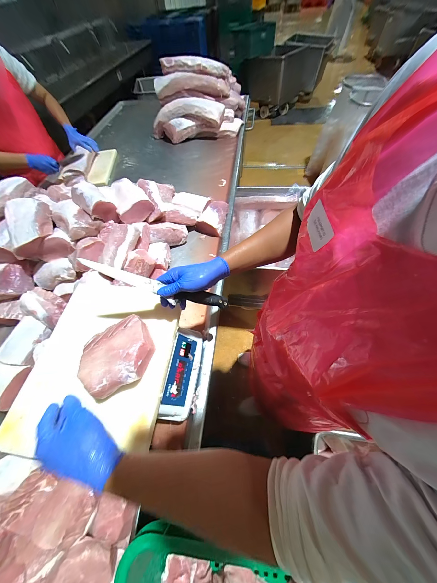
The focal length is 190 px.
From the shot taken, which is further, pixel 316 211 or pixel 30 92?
pixel 30 92

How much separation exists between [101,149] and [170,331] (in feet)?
4.61

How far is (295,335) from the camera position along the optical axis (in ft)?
0.69

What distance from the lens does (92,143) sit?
1.17 metres

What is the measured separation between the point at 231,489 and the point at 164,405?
25.6 centimetres

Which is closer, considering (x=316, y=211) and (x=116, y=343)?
(x=316, y=211)

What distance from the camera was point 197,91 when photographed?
44.64 inches

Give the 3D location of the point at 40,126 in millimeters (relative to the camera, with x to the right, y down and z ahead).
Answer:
(-962, -889, 1050)

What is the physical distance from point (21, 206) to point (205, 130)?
1.14 metres

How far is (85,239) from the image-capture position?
25.70 inches

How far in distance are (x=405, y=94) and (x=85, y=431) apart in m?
0.50

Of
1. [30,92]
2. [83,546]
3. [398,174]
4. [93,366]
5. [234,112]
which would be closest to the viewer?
[398,174]

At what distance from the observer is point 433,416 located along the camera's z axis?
0.12 m

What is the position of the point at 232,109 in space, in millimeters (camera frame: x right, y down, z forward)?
(89, -1176, 1255)

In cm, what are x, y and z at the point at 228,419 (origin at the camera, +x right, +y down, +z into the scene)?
(8.5, 112.6, 171.1)

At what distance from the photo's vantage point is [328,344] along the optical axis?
0.530ft

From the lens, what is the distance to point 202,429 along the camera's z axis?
0.49 m

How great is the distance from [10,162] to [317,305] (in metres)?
1.50

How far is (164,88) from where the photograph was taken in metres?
1.14

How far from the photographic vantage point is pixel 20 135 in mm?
990

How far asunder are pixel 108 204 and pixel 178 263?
1.013 feet

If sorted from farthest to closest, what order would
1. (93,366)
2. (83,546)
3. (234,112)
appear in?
(234,112) → (83,546) → (93,366)
